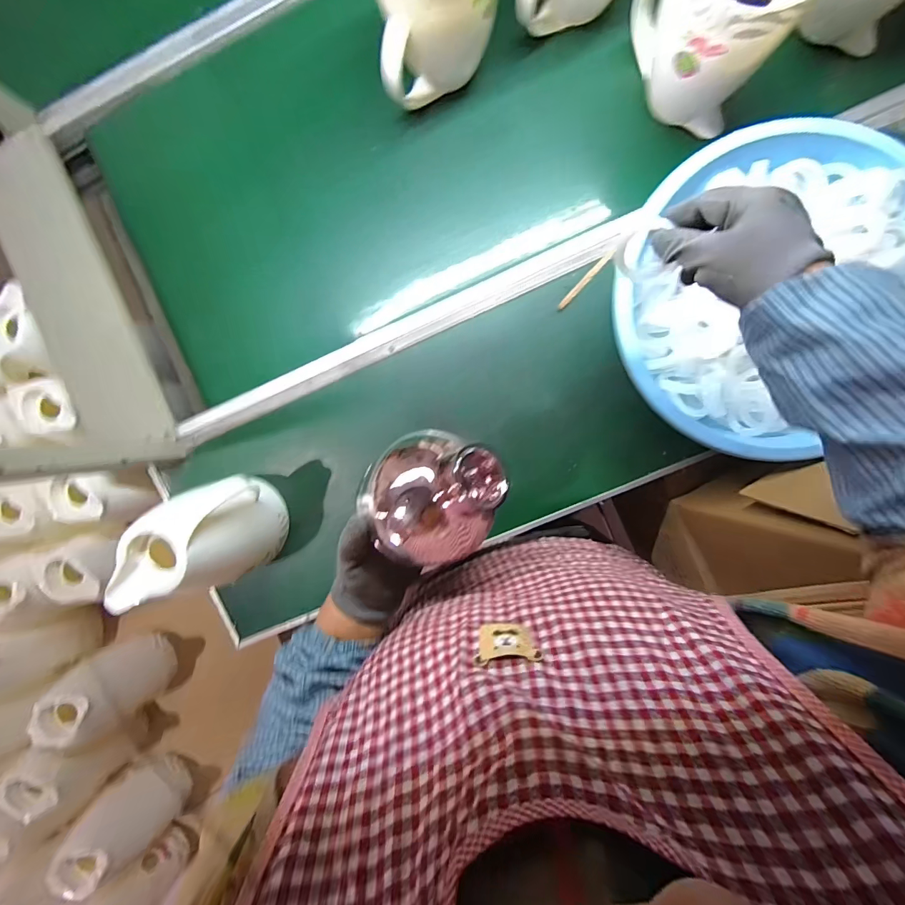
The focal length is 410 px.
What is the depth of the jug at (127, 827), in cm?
80.1
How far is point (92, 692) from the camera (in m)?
0.727
